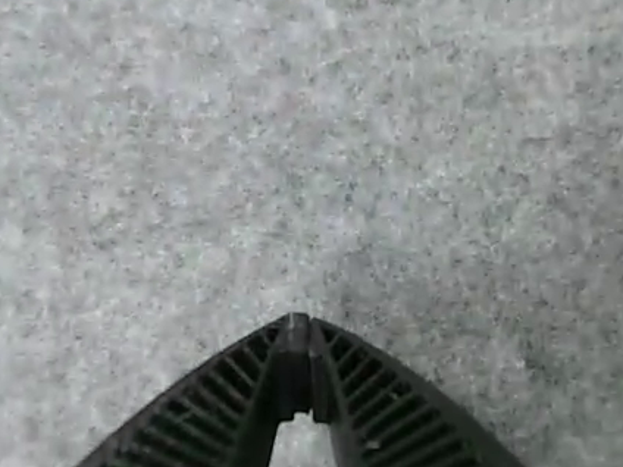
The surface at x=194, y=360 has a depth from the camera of 13.6 centimeters.
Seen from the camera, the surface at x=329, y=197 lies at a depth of 13.2 centimeters.
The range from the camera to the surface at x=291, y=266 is 13.3 centimeters.
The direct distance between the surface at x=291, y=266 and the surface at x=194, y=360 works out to 2.7 centimeters.
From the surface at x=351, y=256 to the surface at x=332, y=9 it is 5.0 centimeters.
